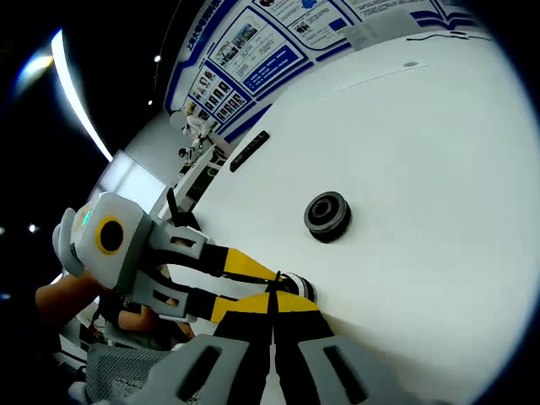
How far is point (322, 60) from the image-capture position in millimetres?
1498

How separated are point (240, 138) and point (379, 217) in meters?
3.734

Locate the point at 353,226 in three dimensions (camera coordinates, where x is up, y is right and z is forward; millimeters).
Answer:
(-15, 70, 144)

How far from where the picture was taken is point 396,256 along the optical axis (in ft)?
0.334

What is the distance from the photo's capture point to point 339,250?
0.141 meters

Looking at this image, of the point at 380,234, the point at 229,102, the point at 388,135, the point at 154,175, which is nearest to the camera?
the point at 380,234

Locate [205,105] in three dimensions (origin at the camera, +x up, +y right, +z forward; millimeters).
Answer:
(2016, -1328, 2894)

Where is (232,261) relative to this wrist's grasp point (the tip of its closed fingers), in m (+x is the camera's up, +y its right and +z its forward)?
(0.021, -0.036, 0.007)

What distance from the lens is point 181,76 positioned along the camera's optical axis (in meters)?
2.312

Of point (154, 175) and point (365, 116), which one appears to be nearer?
point (365, 116)

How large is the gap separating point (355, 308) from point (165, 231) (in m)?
0.167

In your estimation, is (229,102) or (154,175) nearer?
(229,102)

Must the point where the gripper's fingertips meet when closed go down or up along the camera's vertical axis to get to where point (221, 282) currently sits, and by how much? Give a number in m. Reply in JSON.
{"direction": "down", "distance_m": 0.041}

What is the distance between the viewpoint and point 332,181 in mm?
196

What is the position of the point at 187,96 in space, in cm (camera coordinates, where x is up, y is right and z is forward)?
(226.9, -172.9, 278.1)

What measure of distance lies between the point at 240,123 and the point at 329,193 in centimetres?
339.5

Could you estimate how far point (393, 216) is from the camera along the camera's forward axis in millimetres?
120

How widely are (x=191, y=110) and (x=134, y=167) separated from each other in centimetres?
183.0

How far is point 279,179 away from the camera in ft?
0.943

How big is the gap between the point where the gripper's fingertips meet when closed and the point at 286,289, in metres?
0.007

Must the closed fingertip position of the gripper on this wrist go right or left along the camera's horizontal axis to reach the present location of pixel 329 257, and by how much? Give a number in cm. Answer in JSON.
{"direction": "right", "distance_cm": 4.4}

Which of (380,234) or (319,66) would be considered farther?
(319,66)

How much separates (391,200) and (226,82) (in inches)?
120.45

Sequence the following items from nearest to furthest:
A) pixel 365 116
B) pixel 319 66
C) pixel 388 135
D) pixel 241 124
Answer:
pixel 388 135 → pixel 365 116 → pixel 319 66 → pixel 241 124

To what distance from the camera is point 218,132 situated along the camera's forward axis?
139.22 inches

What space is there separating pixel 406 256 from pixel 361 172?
0.104m

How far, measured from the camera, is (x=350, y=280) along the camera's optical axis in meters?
0.117
